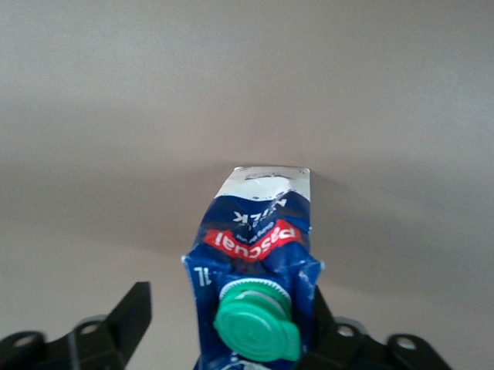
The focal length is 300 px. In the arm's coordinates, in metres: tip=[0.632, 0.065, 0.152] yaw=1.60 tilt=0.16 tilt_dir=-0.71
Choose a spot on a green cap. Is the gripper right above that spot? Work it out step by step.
Green cap: at (252, 324)
Where the gripper would land: (229, 294)
Error right in the image ~ 0.016 m
Error up in the image ~ 0.017 m (as if seen from straight overhead; perspective puts the point's pixel below the landing spot)
Image right, in the arm's axes = (cos(yaw), sin(yaw)) = (cos(1.60), sin(1.60)) = (-0.029, 1.000)
Image up, in the arm's axes = (-sin(yaw), cos(yaw)) = (-1.000, -0.029)
Move = error right * image right + error up * image up = 0.016 * (-0.029, 1.000) + 0.017 * (-1.000, -0.029) = (-0.017, 0.016) m
Target = tip + move = (0.632, 0.065) + (-0.017, 0.016) = (0.615, 0.081) m
Distance to move = sqrt((-0.017)**2 + 0.016**2) = 0.023 m
Lined up (within 0.02 m)? 0.023 >= 0.02, so no
